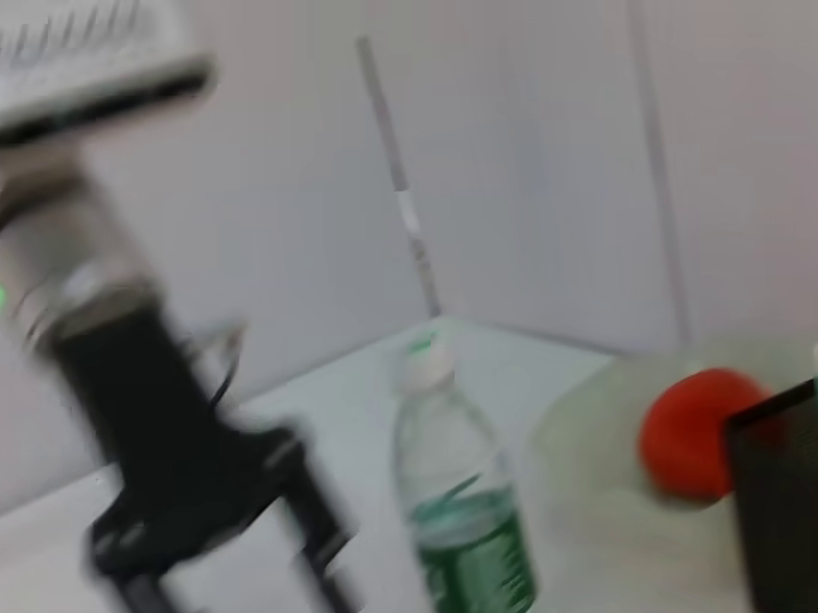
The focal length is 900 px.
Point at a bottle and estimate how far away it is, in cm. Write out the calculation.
Pixel: (452, 470)
Edges: (405, 518), (513, 487)
Size in pixels = √((513 - 405)² + (518 - 487)²) = 112 px
Actual size ≈ 5.7 cm
Depth = focal length × actual size / size in pixels = 900 × 5.7 / 112 = 45.8 cm
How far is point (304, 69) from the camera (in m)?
0.952
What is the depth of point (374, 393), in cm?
90.4
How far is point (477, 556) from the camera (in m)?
0.454
